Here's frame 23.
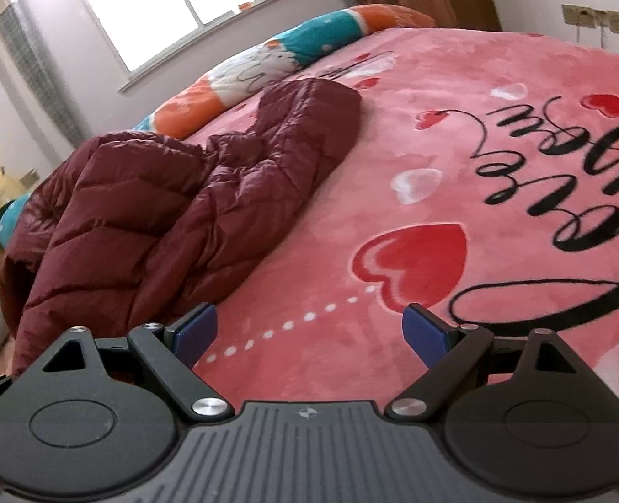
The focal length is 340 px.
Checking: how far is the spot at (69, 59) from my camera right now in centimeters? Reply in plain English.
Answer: The depth of the spot at (69, 59) is 167 cm.
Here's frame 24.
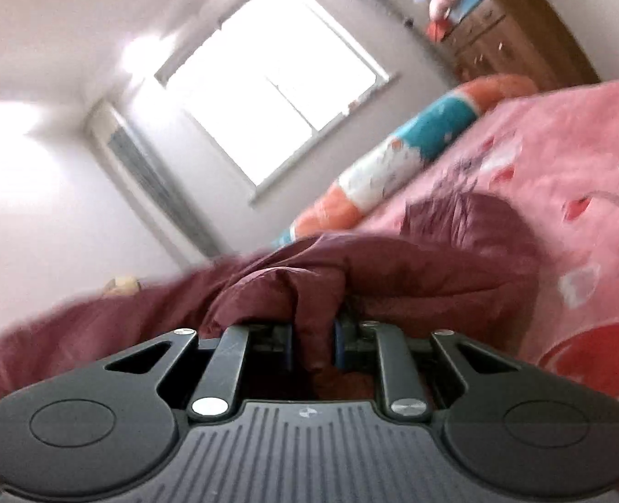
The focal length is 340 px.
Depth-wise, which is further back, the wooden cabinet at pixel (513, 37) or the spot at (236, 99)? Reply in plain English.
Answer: Comparing the spot at (236, 99) and the wooden cabinet at pixel (513, 37), the more distant object is the spot at (236, 99).
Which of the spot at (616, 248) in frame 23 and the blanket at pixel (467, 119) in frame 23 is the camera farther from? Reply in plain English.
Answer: Looking at the spot at (616, 248) in frame 23 and the blanket at pixel (467, 119) in frame 23, the one further back is the blanket at pixel (467, 119) in frame 23.
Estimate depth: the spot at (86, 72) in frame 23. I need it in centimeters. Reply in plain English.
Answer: Looking through the camera, the spot at (86, 72) in frame 23 is about 176 cm away.
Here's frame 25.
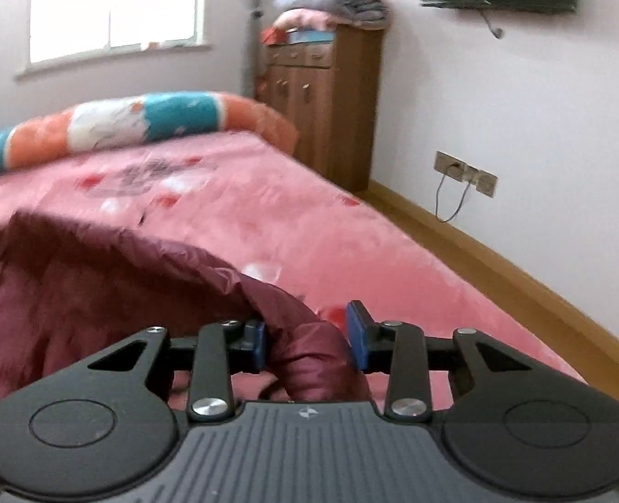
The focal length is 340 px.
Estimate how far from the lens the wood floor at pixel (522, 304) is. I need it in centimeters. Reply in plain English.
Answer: The distance between the lens and the wood floor at pixel (522, 304) is 104 cm.
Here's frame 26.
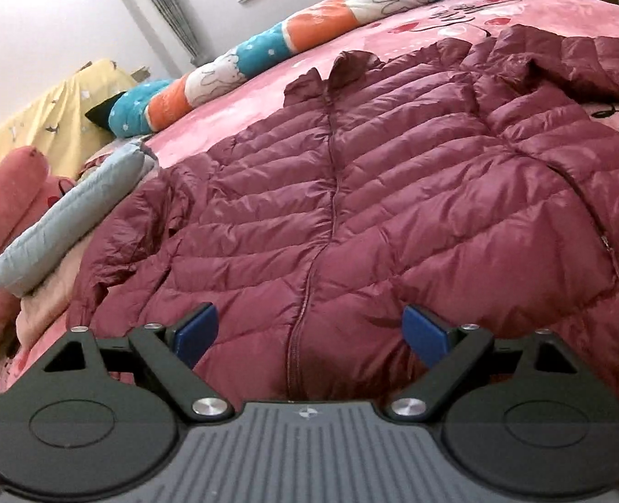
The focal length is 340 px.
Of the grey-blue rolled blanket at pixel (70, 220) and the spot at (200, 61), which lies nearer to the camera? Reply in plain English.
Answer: The grey-blue rolled blanket at pixel (70, 220) and the spot at (200, 61) differ in depth, and the closer of them is the grey-blue rolled blanket at pixel (70, 220).
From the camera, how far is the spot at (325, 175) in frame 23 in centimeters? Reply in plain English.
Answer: The distance from the camera to the spot at (325, 175) in frame 23 comes out to 32 cm.
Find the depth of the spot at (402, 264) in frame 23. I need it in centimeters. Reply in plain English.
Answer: The z-distance from the camera to the spot at (402, 264) in frame 23 is 20 cm.
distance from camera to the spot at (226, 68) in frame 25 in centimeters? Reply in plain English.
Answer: The camera sees the spot at (226, 68) in frame 25 at a depth of 205 cm.
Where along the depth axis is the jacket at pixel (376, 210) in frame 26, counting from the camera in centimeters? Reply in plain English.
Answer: The scene depth at the jacket at pixel (376, 210) in frame 26 is 19 cm.
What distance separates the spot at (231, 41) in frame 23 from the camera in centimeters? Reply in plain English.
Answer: The spot at (231, 41) in frame 23 sits 192 cm from the camera.
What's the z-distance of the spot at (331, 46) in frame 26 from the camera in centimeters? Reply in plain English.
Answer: The spot at (331, 46) in frame 26 appears at a camera distance of 70 cm.
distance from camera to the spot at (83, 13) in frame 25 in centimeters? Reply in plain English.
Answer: The distance between the lens and the spot at (83, 13) in frame 25 is 148 cm.
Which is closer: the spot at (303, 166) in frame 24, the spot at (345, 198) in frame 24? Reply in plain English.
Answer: Of the spot at (303, 166) in frame 24 and the spot at (345, 198) in frame 24, the one in front from the camera's view is the spot at (345, 198) in frame 24.
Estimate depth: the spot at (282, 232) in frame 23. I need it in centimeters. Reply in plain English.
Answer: The depth of the spot at (282, 232) in frame 23 is 28 cm.
